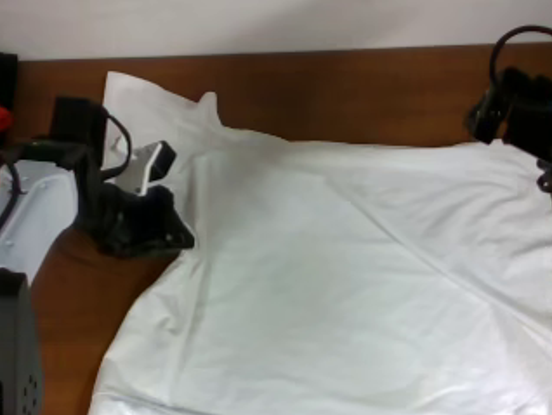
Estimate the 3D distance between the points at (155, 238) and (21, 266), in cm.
26.4
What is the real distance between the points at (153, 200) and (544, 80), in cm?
40.4
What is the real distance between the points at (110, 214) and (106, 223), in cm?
1.0
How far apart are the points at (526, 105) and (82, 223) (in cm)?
43.9
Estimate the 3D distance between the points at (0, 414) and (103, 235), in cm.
32.1
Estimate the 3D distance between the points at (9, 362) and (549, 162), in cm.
49.4
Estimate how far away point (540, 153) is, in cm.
70.4
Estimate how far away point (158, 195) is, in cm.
85.4
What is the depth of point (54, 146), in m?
0.721
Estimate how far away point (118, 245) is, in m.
0.880
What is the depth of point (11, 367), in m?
0.545
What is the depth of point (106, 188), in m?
0.828
